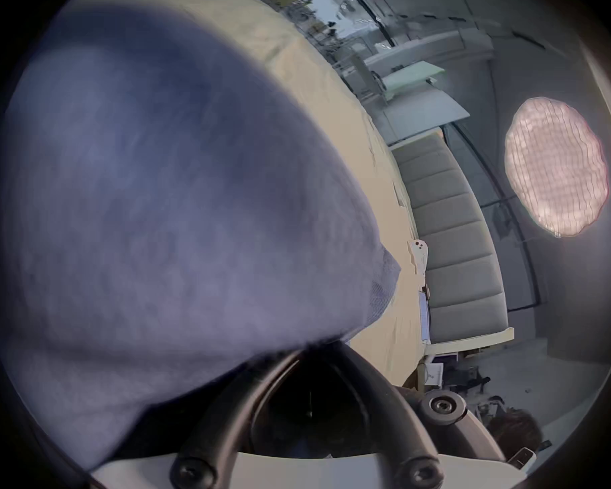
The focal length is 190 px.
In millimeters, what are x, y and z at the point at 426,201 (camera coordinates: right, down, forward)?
(581, -205, 786)

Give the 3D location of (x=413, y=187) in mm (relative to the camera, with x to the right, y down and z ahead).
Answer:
(555, -293, 852)

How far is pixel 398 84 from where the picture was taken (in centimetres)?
237.0

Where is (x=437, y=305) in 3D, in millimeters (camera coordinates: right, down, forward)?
(531, 246, 624)

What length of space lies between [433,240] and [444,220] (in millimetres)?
107

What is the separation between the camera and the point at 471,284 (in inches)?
21.55

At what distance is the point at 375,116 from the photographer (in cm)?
280.5

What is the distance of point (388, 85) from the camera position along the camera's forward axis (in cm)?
241.5

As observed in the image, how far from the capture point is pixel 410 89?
2484 mm

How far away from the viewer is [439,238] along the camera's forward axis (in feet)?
2.292

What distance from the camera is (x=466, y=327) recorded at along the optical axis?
50.9 cm

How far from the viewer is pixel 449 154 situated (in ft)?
2.442

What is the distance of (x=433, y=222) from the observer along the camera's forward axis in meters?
0.738
